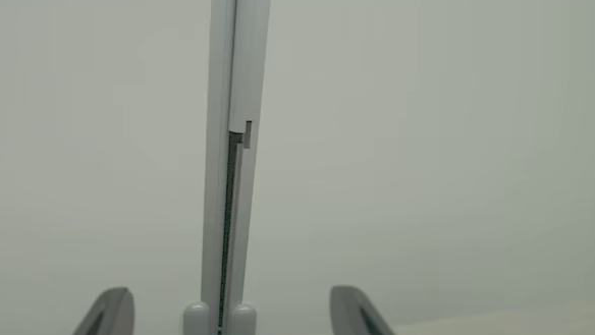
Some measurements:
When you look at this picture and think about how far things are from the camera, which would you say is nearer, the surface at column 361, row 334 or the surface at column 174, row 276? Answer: the surface at column 361, row 334
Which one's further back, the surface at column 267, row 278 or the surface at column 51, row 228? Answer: the surface at column 267, row 278
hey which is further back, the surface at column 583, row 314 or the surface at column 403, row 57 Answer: the surface at column 403, row 57
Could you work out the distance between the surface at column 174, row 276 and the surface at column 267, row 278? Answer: 0.136 m
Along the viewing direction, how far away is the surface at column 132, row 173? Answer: 0.620 m
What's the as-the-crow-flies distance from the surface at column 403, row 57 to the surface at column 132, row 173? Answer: 0.382 m
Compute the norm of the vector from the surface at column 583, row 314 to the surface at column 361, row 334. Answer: 0.557 m
